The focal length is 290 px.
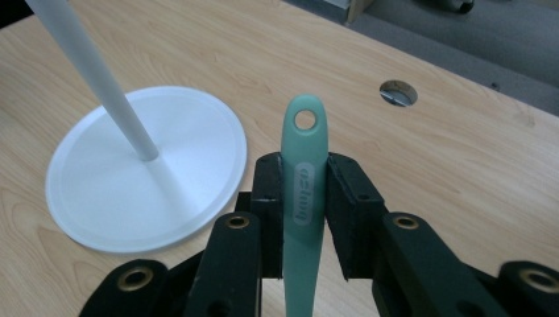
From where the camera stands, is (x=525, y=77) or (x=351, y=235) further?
(x=525, y=77)

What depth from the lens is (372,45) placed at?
43.4 centimetres

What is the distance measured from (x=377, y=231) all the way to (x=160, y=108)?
329mm

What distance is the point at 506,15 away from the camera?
1.57m

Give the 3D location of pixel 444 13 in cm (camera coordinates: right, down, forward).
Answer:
(91.4, -79.4, 156.5)

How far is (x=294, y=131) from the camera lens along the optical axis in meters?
0.10

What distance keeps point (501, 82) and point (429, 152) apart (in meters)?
1.31

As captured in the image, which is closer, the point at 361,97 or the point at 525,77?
the point at 361,97

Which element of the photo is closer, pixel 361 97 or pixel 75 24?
pixel 75 24

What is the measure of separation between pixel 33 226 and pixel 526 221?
0.48 metres

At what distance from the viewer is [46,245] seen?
0.26 meters

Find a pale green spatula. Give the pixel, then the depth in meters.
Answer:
(303, 192), 0.103 meters

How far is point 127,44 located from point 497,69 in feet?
5.12

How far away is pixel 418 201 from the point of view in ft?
0.97

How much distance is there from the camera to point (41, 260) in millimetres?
256

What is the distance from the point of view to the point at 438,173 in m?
0.31

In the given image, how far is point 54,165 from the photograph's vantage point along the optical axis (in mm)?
298

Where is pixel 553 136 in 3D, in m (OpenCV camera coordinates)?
(0.331, -0.026, 0.344)
